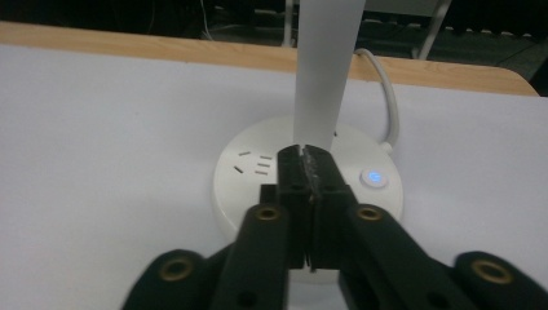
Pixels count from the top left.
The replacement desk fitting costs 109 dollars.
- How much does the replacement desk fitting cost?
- 109 dollars
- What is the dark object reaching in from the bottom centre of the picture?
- A black robot gripper
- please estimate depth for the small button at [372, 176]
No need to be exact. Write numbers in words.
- Seventeen centimetres.
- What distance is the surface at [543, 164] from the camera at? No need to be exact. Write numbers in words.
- Twenty-two centimetres.
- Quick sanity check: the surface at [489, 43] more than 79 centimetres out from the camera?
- Yes.
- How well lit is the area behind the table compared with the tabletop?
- The area behind the table is much darker than the tabletop.
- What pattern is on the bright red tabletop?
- The tabletop is white and plain, not red
